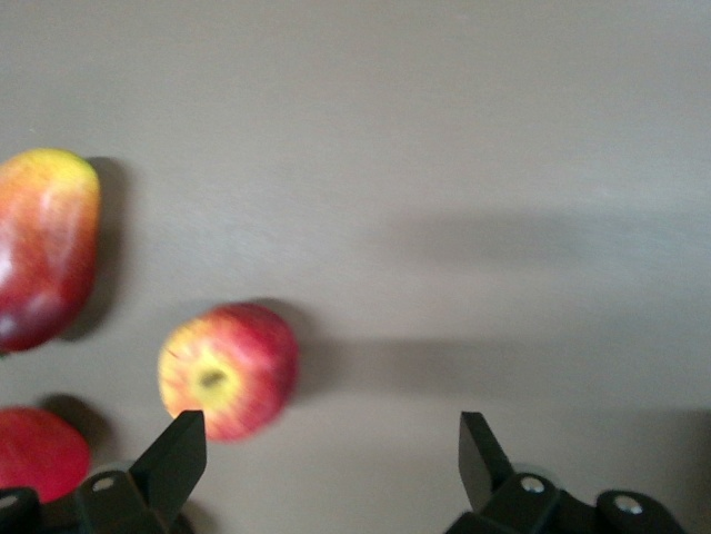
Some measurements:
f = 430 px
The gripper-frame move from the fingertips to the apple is 5.3 cm left, 1.0 cm up and 4.5 cm forward.
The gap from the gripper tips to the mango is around 18.6 cm.
